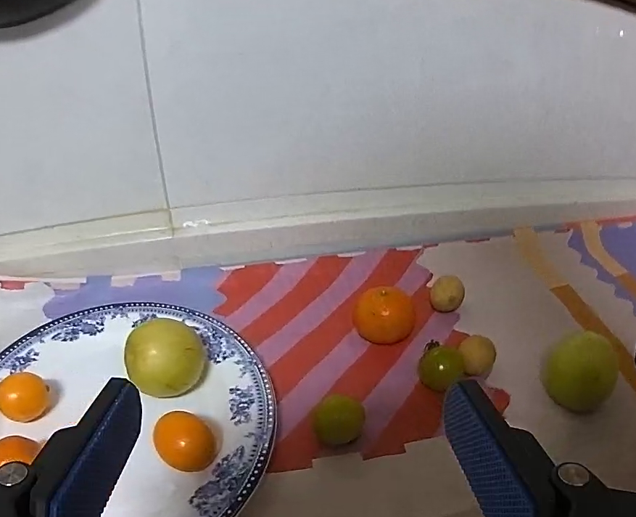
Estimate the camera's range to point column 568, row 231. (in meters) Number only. 0.411
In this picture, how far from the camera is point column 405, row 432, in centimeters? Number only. 24.2
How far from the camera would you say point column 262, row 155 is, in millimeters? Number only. 347
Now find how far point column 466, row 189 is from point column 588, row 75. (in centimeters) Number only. 17.6
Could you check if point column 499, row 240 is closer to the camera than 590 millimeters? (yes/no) yes
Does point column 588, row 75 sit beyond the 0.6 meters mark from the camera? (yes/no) no
